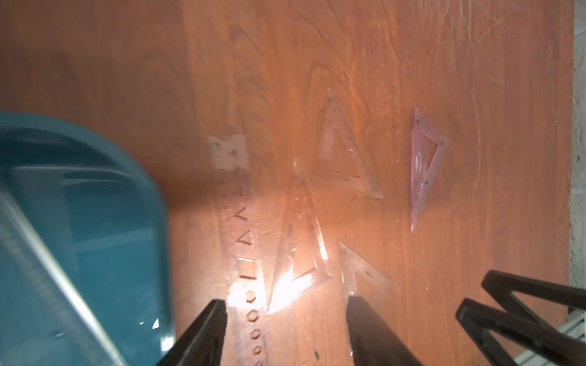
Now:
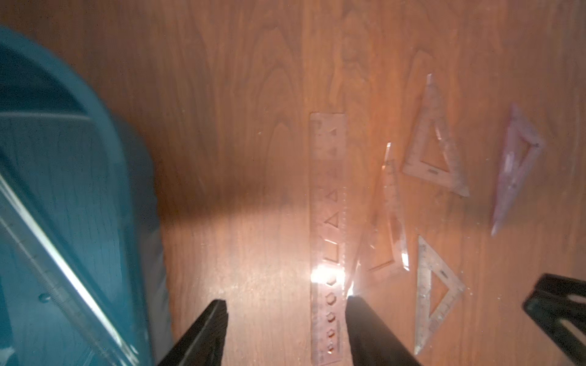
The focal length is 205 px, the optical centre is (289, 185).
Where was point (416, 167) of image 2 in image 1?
[327, 176]
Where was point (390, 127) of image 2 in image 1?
[295, 141]
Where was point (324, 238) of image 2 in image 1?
[238, 257]
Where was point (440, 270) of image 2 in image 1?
[365, 270]
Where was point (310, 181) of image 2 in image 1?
[215, 203]
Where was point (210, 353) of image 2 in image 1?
on the gripper
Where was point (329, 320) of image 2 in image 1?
[253, 337]
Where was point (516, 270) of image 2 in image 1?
[439, 259]
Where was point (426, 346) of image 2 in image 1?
hidden
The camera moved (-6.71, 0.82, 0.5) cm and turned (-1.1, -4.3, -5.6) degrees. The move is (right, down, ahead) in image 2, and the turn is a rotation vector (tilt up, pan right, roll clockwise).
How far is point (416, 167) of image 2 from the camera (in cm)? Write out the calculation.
Match in image 1: (327, 176)
Lens distortion: small
Without the rotation = (327, 176) rotated by (1.1, 4.3, 5.6) degrees = (344, 176)
Shift in x = 344 − 416 = -72 px
Pixels from centre = 344 − 289 = 55 px
Depth = (focal length × move right − pixels from centre × move ahead) / shift = (205 × (-6.71) − 55 × 0.5) / (-72) = (-1375.55 − 27.5) / (-72) = -1403.05 / (-72) = 19.5 cm
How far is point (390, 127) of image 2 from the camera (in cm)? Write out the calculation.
Match in image 1: (295, 141)
Lens distortion: small
Without the rotation = (295, 141) rotated by (1.1, 4.3, 5.6) degrees = (315, 138)
Shift in x = 315 − 390 = -75 px
Pixels from centre = 315 − 289 = 26 px
Depth = (focal length × move right − pixels from centre × move ahead) / shift = (205 × (-6.71) − 26 × 0.5) / (-75) = (-1375.55 − 13) / (-75) = -1388.55 / (-75) = 18.5 cm
